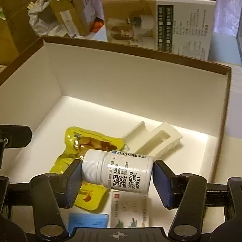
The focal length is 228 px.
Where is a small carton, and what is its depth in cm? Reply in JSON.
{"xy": [129, 212], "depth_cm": 20.9}
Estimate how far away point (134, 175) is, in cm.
12.4
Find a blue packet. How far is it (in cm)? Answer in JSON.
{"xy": [88, 221], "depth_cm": 22.8}
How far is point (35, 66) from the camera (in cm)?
28.8
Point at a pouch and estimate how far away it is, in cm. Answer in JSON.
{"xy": [76, 149], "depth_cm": 27.6}
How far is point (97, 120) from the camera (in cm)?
32.6
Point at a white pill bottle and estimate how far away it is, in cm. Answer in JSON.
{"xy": [119, 171], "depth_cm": 12.6}
